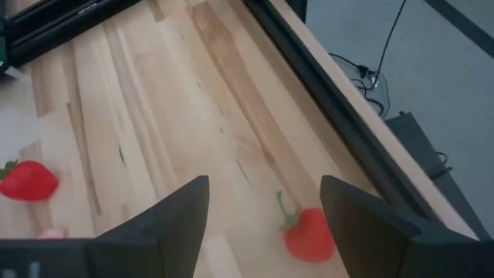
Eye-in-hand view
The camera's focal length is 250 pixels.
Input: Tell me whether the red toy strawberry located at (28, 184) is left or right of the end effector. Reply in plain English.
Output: Aligning the TCP with the red toy strawberry located at (28, 184) requires a shift to the left.
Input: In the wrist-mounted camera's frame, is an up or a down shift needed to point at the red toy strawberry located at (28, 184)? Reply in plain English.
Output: In image space, the end effector points at the red toy strawberry located at (28, 184) after moving down.
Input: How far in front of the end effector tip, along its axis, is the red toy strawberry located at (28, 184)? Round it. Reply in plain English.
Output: The approach depth from the fingertips to the red toy strawberry located at (28, 184) is about 12 centimetres.
